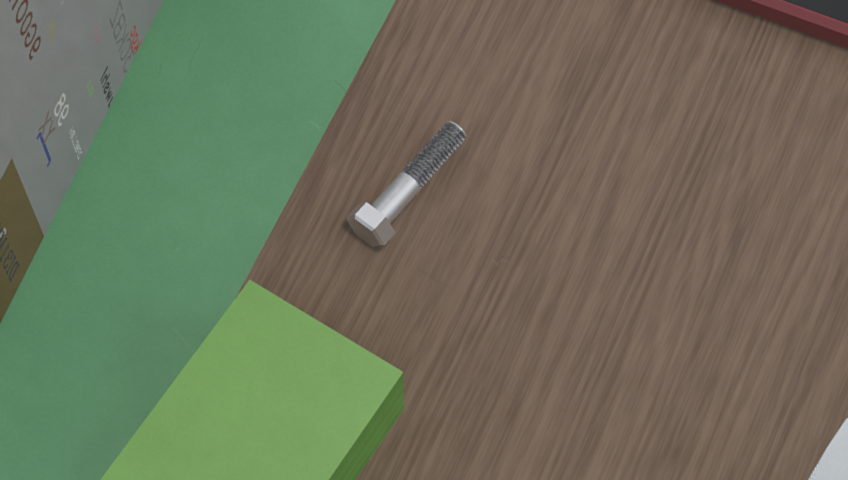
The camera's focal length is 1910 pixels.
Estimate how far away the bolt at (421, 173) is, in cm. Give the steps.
Real size ≈ 3.4 cm
Edge pixels: (359, 236), (463, 132)
Size in pixels = √((463 - 359)² + (236 - 132)²) = 147 px
Depth = focal length · real size / size in pixels = 1910 · 3.4 / 147 = 44.2 cm
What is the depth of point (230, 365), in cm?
38.5
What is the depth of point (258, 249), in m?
0.42
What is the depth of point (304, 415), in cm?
38.1
